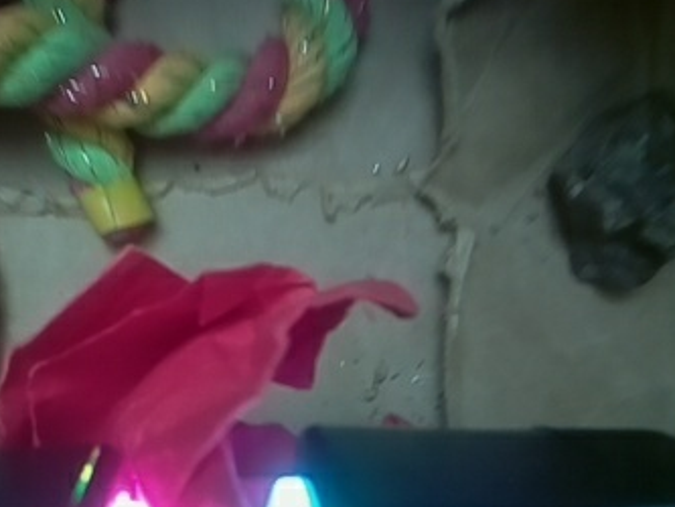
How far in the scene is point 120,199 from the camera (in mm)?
130

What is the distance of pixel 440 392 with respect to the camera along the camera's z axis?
6.27 inches

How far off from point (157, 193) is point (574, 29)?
10.0 cm

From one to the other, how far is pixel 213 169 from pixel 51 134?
37 millimetres

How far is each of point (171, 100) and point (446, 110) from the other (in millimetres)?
60

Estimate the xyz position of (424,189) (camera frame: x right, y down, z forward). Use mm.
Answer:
(19, -14, 156)

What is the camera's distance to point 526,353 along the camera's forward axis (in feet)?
0.539

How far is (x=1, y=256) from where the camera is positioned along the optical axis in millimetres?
134

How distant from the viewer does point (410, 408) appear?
15.7 centimetres

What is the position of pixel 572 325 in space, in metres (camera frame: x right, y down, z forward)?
(0.054, 0.017, 0.168)

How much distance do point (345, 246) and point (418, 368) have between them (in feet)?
0.105

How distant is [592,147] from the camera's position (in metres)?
0.151

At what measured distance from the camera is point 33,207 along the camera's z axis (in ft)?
0.443

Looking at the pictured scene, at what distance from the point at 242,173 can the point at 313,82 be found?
0.086 ft

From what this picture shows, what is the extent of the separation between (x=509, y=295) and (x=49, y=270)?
10.4 cm

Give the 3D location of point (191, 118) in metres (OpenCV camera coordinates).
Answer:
(-0.027, -0.026, 0.125)

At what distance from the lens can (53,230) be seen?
0.450ft

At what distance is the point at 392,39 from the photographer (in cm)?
15.7
